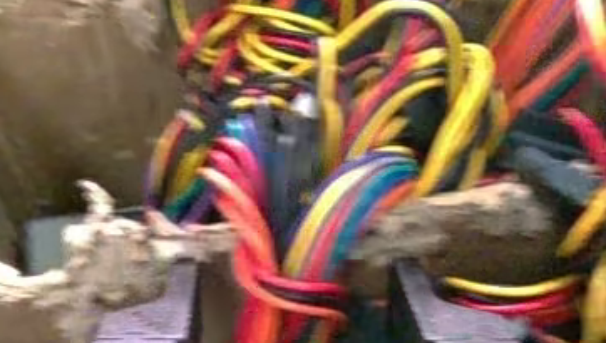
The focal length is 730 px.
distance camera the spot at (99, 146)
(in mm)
251 mm
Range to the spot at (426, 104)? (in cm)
17.3 cm
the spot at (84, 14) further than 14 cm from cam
yes
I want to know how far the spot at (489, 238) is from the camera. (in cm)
16.1 cm
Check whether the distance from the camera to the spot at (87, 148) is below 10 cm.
no
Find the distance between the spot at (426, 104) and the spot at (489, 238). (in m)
0.034 m
